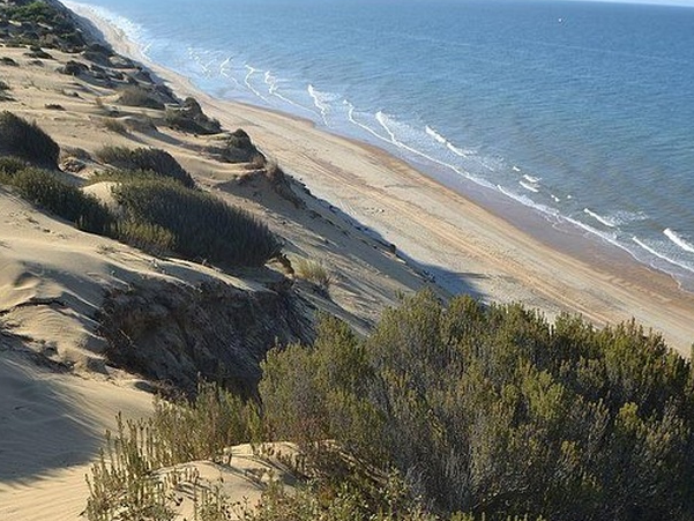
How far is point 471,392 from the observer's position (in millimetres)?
5030

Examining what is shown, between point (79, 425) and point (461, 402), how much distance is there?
332 centimetres

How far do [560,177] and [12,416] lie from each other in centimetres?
3050

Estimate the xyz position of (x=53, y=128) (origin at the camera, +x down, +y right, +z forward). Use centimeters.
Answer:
(-339, -755, 2044)

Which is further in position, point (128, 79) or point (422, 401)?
point (128, 79)

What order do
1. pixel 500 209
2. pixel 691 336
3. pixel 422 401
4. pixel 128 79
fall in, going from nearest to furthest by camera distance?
1. pixel 422 401
2. pixel 691 336
3. pixel 500 209
4. pixel 128 79

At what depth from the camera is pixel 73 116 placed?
74.3 feet

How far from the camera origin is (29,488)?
5.37m

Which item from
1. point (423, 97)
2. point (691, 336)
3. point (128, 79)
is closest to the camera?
point (691, 336)

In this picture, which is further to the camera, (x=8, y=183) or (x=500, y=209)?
(x=500, y=209)

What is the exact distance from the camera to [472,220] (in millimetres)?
28201

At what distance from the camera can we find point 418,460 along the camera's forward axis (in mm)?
4691

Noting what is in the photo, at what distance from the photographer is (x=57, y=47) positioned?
1581 inches

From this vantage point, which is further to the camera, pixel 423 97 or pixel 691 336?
pixel 423 97

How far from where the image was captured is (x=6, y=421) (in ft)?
20.6

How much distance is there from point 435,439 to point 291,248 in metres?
12.1

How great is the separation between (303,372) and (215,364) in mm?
3665

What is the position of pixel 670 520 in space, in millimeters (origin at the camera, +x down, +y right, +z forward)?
(1516, 1885, 4732)

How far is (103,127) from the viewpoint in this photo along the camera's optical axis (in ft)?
71.2

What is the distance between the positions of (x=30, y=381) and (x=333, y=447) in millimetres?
3243

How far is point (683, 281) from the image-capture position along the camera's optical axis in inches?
935

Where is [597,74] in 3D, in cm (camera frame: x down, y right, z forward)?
(-1546, 2081, 6734)

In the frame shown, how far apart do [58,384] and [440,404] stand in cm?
379
